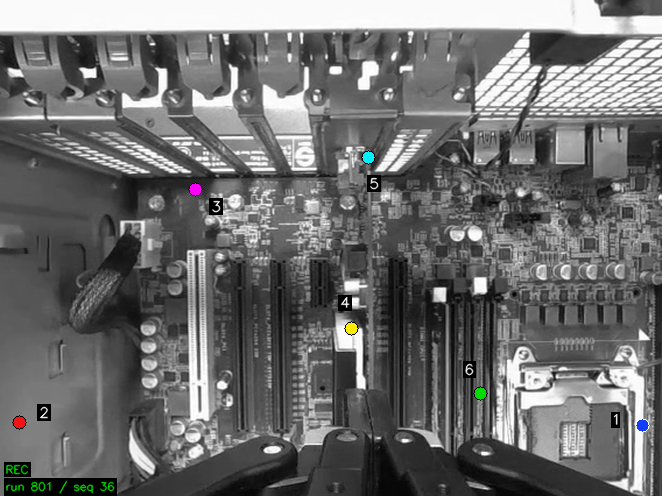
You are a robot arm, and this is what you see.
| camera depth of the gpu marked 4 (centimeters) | 17.6 |
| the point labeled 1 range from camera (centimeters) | 24.2 |
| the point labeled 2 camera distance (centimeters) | 15.8 |
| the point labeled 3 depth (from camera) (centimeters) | 23.9 |
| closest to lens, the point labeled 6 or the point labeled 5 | point labeled 5 |
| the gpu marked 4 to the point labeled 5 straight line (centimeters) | 6.8 |
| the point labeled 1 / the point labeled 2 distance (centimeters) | 29.2 |
